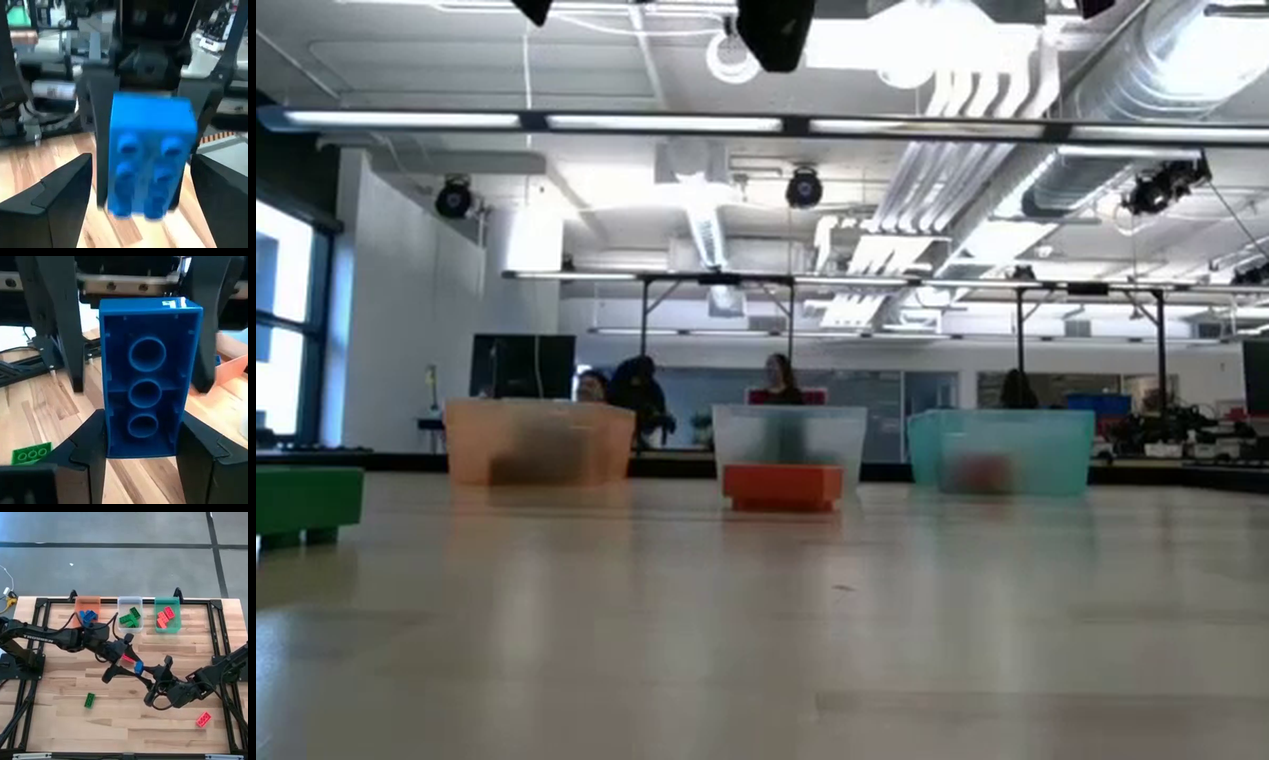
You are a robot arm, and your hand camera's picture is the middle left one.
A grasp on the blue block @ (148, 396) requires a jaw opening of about 1.3 in.
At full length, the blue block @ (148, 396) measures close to 2.6 in.
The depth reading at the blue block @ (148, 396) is 3.5 in.
